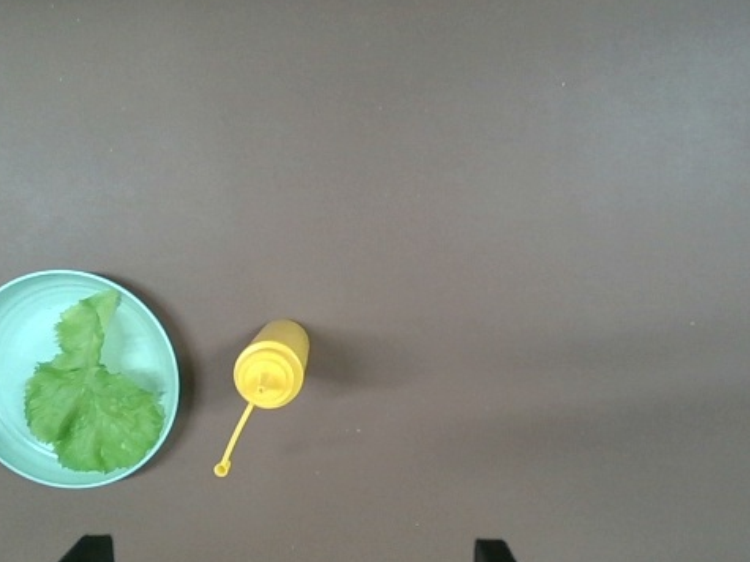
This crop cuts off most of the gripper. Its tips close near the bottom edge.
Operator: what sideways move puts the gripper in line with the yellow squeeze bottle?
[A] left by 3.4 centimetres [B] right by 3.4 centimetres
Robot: [A] left by 3.4 centimetres
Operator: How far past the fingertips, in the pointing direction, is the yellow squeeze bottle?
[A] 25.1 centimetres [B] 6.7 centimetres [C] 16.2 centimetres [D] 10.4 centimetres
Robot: [A] 25.1 centimetres
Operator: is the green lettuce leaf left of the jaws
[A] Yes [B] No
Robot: [A] Yes
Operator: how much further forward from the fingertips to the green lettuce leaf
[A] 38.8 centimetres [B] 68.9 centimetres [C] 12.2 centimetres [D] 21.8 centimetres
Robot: [A] 38.8 centimetres
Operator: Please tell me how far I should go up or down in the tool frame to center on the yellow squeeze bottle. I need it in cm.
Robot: up by 0.6 centimetres
